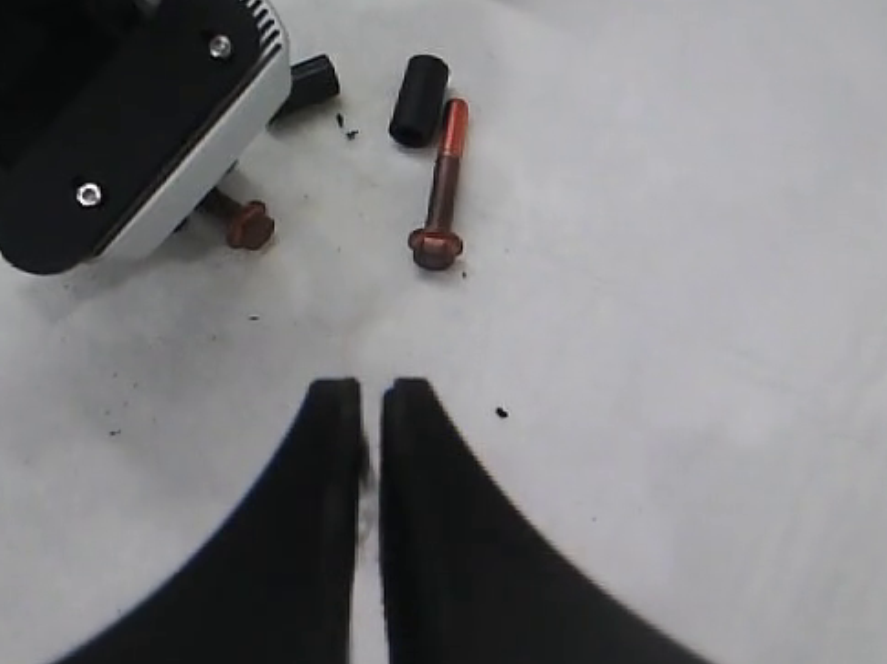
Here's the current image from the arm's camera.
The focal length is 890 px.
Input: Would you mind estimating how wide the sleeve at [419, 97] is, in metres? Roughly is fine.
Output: 0.02 m.
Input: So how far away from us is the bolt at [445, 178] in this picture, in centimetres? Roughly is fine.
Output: 34 cm.
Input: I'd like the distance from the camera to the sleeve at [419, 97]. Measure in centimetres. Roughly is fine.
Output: 36 cm.
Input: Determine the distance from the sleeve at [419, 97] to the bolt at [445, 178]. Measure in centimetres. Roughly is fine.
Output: 4 cm.
